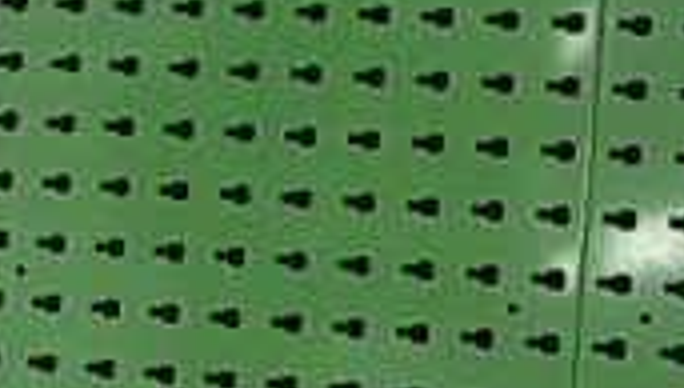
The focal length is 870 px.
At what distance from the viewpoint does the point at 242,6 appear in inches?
28.04

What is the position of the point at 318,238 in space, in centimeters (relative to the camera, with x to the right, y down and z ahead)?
(-2.0, 3.6, 68.6)

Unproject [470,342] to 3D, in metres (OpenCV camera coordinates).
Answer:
(0.098, 0.116, 0.679)

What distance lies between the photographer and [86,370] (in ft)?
2.211

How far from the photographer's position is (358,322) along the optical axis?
2.239 ft

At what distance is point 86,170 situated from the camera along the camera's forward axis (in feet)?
2.279

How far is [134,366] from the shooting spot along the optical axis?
0.674 meters

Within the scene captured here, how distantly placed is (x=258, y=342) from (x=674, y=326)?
316 millimetres

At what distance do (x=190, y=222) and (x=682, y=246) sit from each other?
377 millimetres

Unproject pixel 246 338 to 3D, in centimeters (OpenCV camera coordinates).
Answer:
(-7.7, 11.5, 67.7)

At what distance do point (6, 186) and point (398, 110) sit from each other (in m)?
0.326

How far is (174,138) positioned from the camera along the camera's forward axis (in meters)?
0.698

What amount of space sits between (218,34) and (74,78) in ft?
0.405

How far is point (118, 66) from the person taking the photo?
2.325ft

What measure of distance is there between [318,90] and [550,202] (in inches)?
7.84

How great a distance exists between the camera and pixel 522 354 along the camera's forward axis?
0.674 m

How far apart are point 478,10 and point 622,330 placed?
0.270m

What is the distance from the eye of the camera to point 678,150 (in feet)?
2.273
